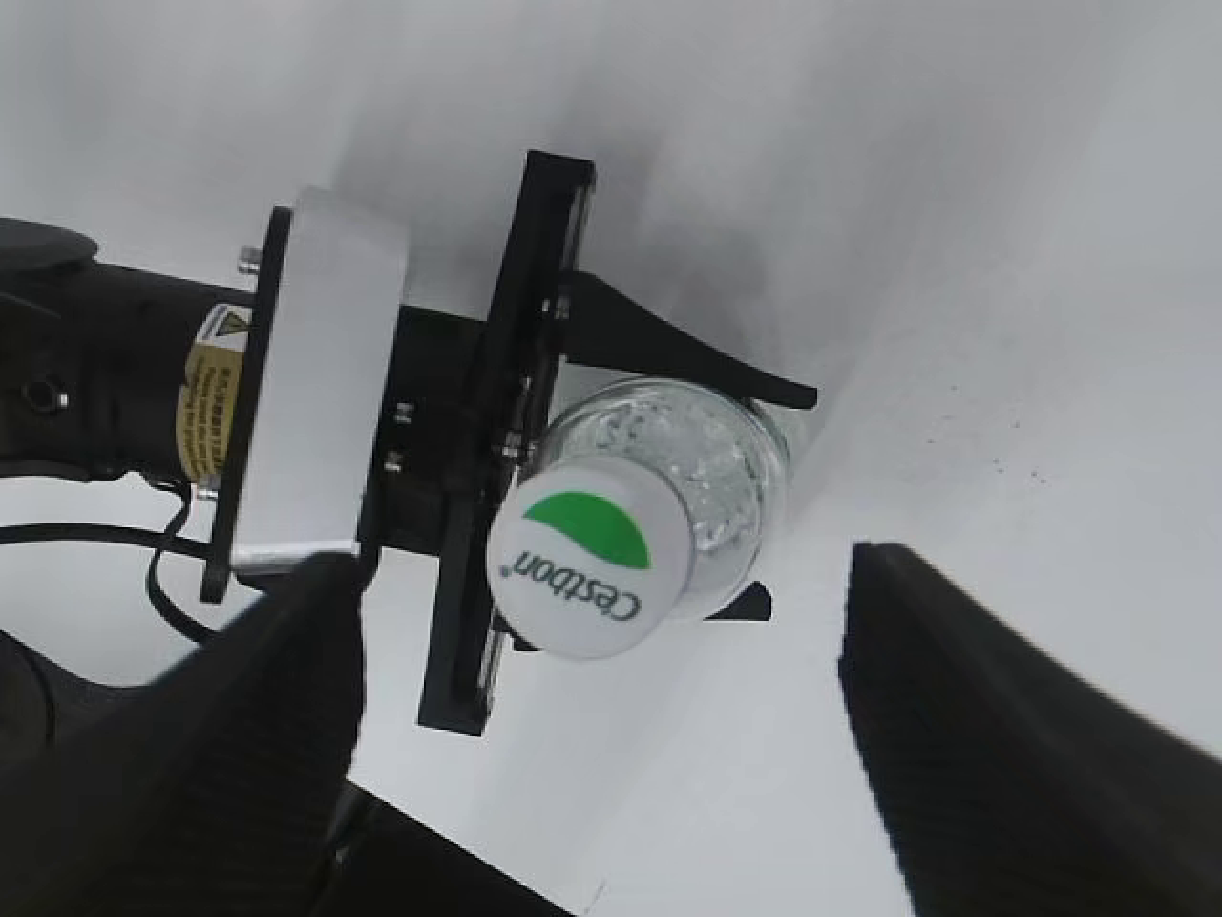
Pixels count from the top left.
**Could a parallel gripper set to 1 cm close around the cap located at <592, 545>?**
no

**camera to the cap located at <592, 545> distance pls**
0.15 m

